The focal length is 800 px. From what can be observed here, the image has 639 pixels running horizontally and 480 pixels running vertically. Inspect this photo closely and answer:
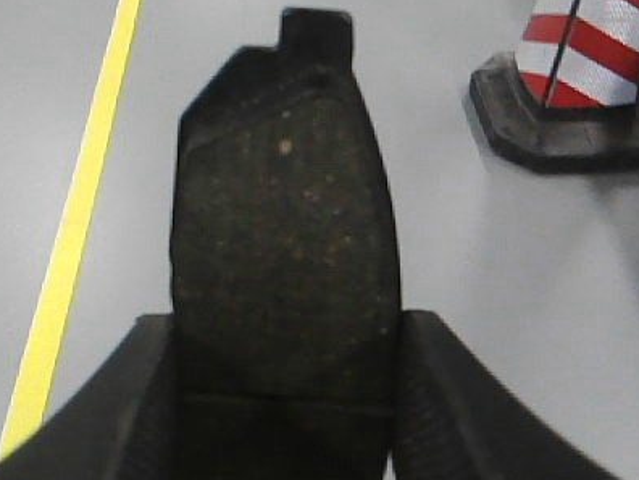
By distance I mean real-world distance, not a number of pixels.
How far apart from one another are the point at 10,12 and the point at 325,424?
7.096 ft

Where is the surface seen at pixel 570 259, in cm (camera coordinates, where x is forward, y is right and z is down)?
(149.7, 45.9, 3.4)

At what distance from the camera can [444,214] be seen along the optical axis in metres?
1.567

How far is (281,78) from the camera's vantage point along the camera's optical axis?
0.422ft

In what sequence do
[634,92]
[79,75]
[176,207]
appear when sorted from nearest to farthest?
[176,207] → [634,92] → [79,75]

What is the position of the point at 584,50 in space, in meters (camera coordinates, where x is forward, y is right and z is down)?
(1.565, 0.519, -0.371)

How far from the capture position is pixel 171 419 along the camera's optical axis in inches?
4.86

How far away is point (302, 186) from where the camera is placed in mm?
126

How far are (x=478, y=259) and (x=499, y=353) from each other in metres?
0.205

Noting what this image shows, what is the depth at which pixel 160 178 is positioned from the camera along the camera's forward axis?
63.16 inches

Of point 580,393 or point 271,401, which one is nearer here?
point 271,401

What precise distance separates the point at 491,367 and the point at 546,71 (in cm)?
64.8

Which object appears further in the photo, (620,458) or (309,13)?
(620,458)

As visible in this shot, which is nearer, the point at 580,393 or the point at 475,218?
the point at 580,393

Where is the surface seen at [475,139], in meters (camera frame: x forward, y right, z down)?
(1.728, 0.337, -0.217)

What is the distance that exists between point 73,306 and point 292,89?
1.325m

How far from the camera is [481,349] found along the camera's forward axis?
4.423 ft

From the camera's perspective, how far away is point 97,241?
148.1 cm

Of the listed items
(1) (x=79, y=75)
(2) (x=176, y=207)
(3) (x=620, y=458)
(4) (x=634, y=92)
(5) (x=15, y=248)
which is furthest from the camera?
(1) (x=79, y=75)

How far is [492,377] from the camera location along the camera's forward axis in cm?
11.3

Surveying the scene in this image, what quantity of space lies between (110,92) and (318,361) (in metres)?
1.770

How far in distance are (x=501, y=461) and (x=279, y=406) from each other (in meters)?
0.047

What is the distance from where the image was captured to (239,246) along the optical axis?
0.413 ft
